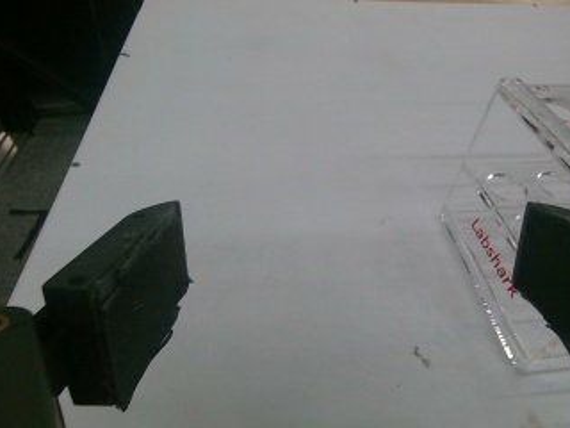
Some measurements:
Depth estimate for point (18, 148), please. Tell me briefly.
Maybe 1.260 metres.
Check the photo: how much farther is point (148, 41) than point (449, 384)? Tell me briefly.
Estimated 0.173 metres.
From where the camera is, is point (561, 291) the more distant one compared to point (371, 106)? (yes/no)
No.
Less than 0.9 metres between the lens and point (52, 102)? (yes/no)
No.
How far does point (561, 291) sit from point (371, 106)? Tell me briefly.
approx 0.195 metres
